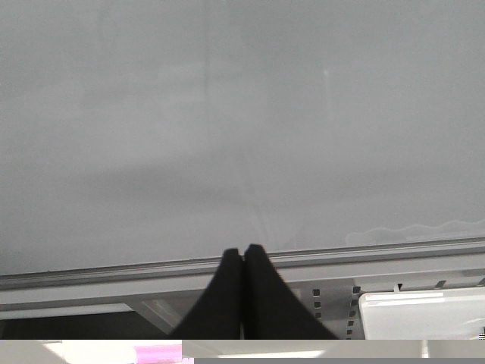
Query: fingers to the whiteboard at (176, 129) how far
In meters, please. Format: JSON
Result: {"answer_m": 0.118}
